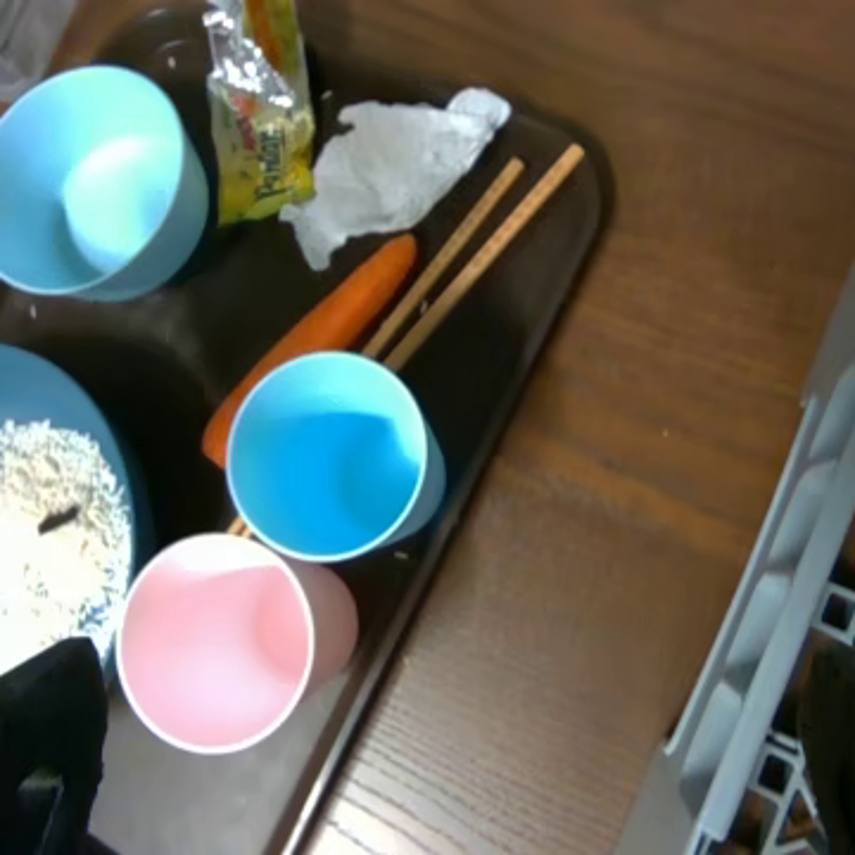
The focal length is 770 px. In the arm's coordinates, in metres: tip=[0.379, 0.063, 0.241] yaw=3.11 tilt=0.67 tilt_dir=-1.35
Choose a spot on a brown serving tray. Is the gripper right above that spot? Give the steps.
Brown serving tray: at (155, 352)
Where the gripper would land: (577, 628)
Error right in the image ≈ -0.210 m
Error up in the image ≈ 0.135 m
Image right, in the arm's axes = (cos(yaw), sin(yaw)) = (cos(3.11), sin(3.11)) = (-1.000, 0.032)
Image up, in the arm's axes = (-sin(yaw), cos(yaw)) = (-0.032, -1.000)
Move = error right · image right + error up · image up = -0.210 · (-1.000, 0.032) + 0.135 · (-0.032, -1.000) = (0.206, -0.142) m
Target = tip + move = (0.379, 0.063) + (0.206, -0.142) = (0.585, -0.079) m
Length of the move = √(0.206² + (-0.142)²) = 0.250 m
Lined up (within 0.02 m)? 0.250 ≥ 0.02, so no
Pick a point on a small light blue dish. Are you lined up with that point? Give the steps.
Small light blue dish: at (86, 186)
Where the gripper would land: (577, 628)
Error right in the image ≈ -0.253 m
Error up in the image ≈ 0.228 m
Image right, in the arm's axes = (cos(yaw), sin(yaw)) = (cos(3.11), sin(3.11)) = (-1.000, 0.032)
Image up, in the arm's axes = (-sin(yaw), cos(yaw)) = (-0.032, -1.000)
Move = error right · image right + error up · image up = -0.253 · (-1.000, 0.032) + 0.228 · (-0.032, -1.000) = (0.246, -0.236) m
Target = tip + move = (0.379, 0.063) + (0.246, -0.236) = (0.625, -0.173) m
Length of the move = √(0.246² + (-0.236)²) = 0.341 m
Lined up (within 0.02 m)? 0.341 ≥ 0.02, so no
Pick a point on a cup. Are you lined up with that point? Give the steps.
Cup: at (336, 459)
Where the gripper would land: (577, 628)
Error right in the image ≈ -0.101 m
Error up in the image ≈ 0.072 m
Image right, in the arm's axes = (cos(yaw), sin(yaw)) = (cos(3.11), sin(3.11)) = (-1.000, 0.032)
Image up, in the arm's axes = (-sin(yaw), cos(yaw)) = (-0.032, -1.000)
Move = error right · image right + error up · image up = -0.101 · (-1.000, 0.032) + 0.072 · (-0.032, -1.000) = (0.099, -0.075) m
Target = tip + move = (0.379, 0.063) + (0.099, -0.075) = (0.478, -0.012) m
Length of the move = √(0.099² + (-0.075)²) = 0.124 m
Lined up (within 0.02 m)? 0.124 ≥ 0.02, so no
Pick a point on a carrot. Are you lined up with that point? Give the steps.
Carrot: at (340, 317)
Where the gripper would land: (577, 628)
Error right in the image ≈ -0.102 m
Error up in the image ≈ 0.139 m
Image right, in the arm's axes = (cos(yaw), sin(yaw)) = (cos(3.11), sin(3.11)) = (-1.000, 0.032)
Image up, in the arm's axes = (-sin(yaw), cos(yaw)) = (-0.032, -1.000)
Move = error right · image right + error up · image up = -0.102 · (-1.000, 0.032) + 0.139 · (-0.032, -1.000) = (0.098, -0.142) m
Target = tip + move = (0.379, 0.063) + (0.098, -0.142) = (0.477, -0.079) m
Length of the move = √(0.098² + (-0.142)²) = 0.173 m
Lined up (within 0.02 m)? 0.173 ≥ 0.02, so no
